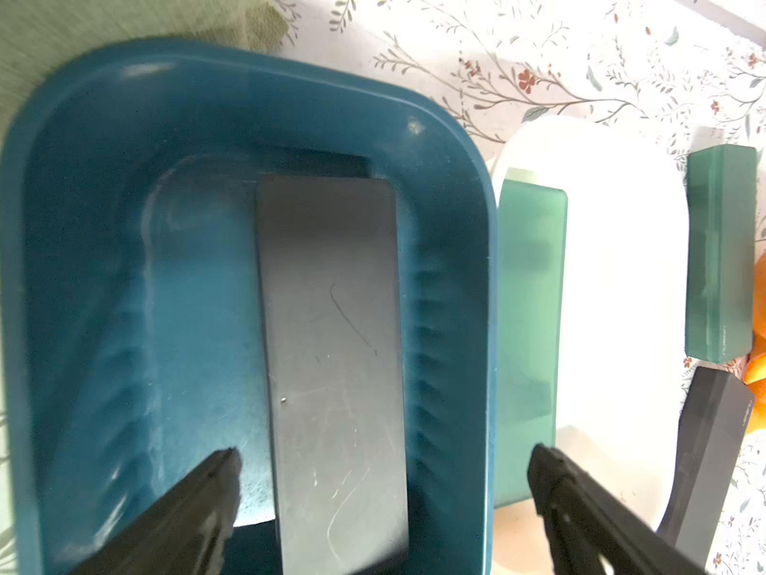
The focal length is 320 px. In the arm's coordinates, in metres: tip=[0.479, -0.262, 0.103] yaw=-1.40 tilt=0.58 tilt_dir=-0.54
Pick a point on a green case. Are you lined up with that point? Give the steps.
Green case: pixel (721, 166)
Going straight down, the gripper lands at: (342, 391)
Offset right in the image: about 0.361 m
Offset up in the image: about 0.143 m
Image right, in the arm's axes = (cos(yaw), sin(yaw)) = (cos(-1.40), sin(-1.40)) = (0.170, -0.985)
Image up, in the arm's axes = (-sin(yaw), cos(yaw)) = (0.985, 0.170)
Move = offset right * image right + offset up * image up = 0.361 * (0.170, -0.985) + 0.143 * (0.985, 0.170) = (0.202, -0.331) m
New position = tip + move = (0.479, -0.262) + (0.202, -0.331) = (0.681, -0.593) m
Length of the move = sqrt(0.202^2 + (-0.331)^2) = 0.388 m
Lined up (within 0.02 m)? 0.388 >= 0.02, so no
